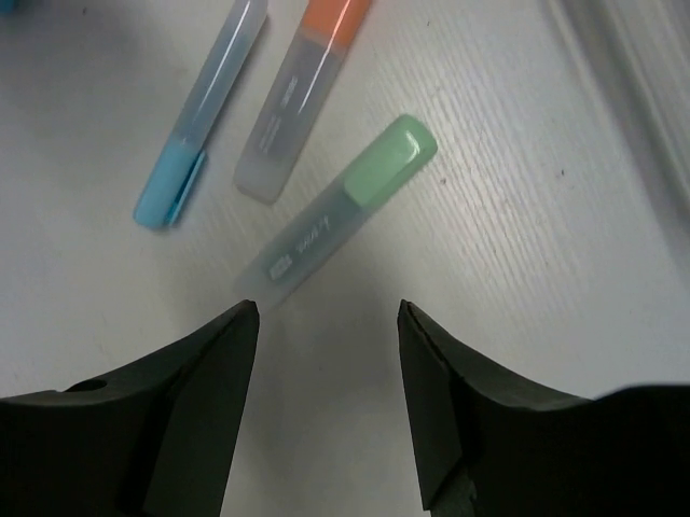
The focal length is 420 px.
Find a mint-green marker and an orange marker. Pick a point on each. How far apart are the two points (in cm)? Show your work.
Mint-green marker: at (405, 145), depth ≈ 19.0 cm
Orange marker: at (329, 26), depth ≈ 18.0 cm
Offset across the image ≈ 6.0 cm
Depth offset = 19.0 − 18.0 = 1.0 cm
Distance = √(offset across the image² + depth offset²) = √(6.0² + 1.0²) = 6.1 cm
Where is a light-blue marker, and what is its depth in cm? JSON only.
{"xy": [178, 166], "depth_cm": 19.4}
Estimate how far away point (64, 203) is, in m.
0.221
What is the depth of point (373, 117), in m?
0.199
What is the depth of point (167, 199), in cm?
19.7
